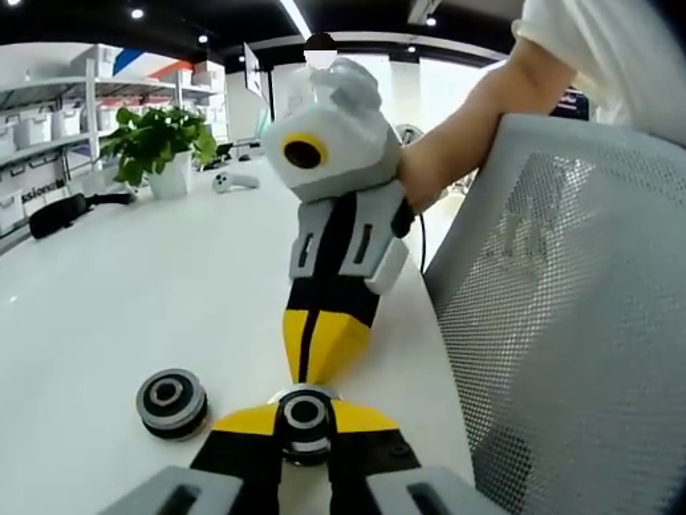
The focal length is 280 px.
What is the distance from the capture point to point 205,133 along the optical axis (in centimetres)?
69.1

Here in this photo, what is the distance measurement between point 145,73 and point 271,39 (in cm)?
226.5

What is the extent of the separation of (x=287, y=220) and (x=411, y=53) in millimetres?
5967

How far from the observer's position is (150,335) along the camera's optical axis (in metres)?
0.182

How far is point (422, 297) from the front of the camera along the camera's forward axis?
9.52 inches

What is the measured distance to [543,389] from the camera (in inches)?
5.37

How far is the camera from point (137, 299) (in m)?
0.226

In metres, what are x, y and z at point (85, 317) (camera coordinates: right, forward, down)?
(-0.261, 0.190, 0.057)

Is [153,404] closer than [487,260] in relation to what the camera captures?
Yes

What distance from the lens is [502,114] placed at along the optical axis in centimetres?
22.9

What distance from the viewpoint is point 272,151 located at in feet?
0.522

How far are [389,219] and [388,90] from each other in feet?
19.296

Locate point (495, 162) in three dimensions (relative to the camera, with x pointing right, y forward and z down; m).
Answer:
(0.149, 0.232, -0.093)

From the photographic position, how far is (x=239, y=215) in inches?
18.55

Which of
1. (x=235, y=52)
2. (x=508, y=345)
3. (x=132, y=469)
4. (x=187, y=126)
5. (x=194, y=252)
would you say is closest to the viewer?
(x=132, y=469)

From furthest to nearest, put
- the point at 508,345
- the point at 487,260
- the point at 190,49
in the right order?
1. the point at 190,49
2. the point at 487,260
3. the point at 508,345

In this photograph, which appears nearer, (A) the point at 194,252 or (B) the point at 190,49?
(A) the point at 194,252

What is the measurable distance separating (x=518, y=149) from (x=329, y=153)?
7.21 inches

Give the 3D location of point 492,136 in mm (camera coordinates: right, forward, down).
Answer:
(154, 236, -124)

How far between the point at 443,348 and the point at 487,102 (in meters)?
0.242

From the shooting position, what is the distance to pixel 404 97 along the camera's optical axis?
4949 mm

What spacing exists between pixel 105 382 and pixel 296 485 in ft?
0.501

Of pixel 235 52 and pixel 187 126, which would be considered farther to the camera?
pixel 235 52
